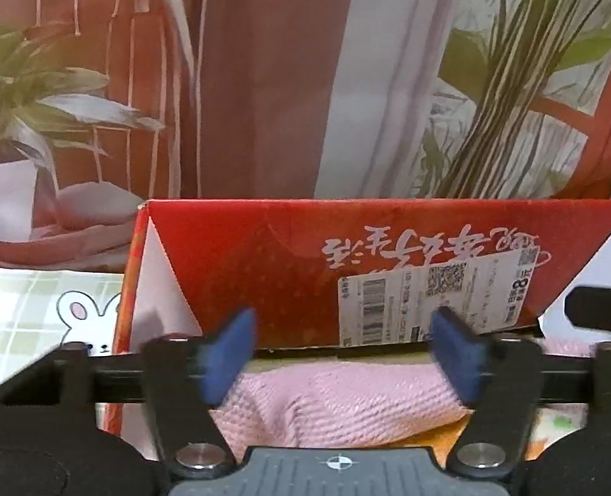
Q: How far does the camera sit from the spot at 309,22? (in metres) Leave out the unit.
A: 0.31
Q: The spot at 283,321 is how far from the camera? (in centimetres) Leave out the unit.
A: 27
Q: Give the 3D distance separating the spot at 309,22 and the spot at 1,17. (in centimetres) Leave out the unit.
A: 24
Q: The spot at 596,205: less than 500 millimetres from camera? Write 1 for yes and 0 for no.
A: 1
